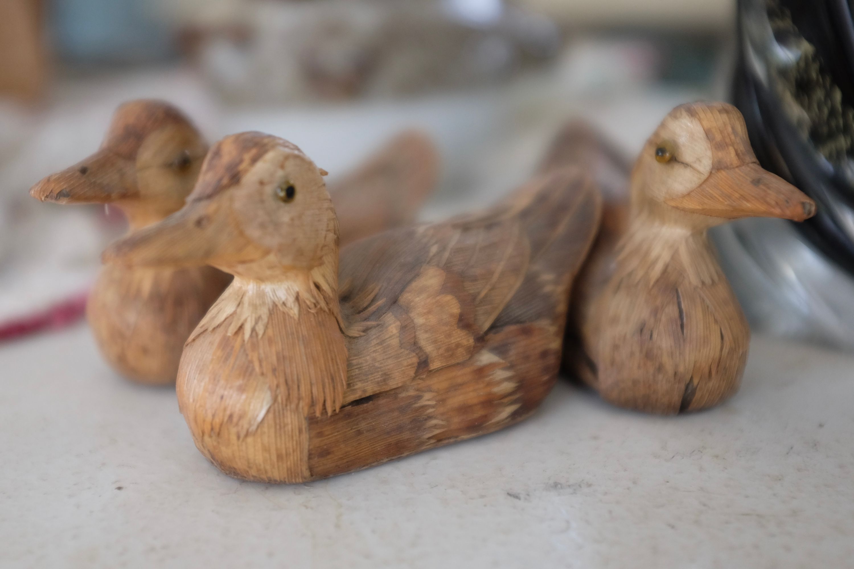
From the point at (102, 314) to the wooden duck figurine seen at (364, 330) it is 11.1 cm.
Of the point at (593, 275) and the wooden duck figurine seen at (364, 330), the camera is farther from the point at (593, 275).
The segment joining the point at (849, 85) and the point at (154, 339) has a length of 26.7 cm.
